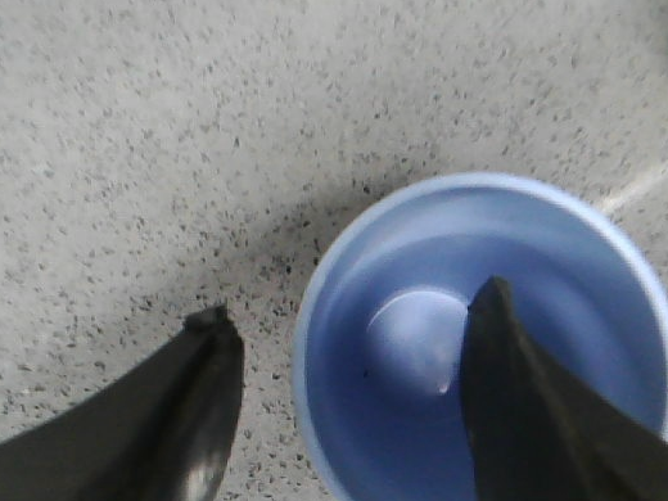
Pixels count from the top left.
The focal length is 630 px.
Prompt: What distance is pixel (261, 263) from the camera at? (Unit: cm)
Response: 23.6

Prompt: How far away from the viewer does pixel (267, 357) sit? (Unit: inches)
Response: 9.1

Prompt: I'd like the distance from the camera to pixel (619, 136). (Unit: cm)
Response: 23.9

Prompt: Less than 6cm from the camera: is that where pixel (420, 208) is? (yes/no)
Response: no

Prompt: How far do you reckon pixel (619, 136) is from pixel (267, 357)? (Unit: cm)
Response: 15.8

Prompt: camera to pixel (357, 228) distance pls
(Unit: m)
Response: 0.129

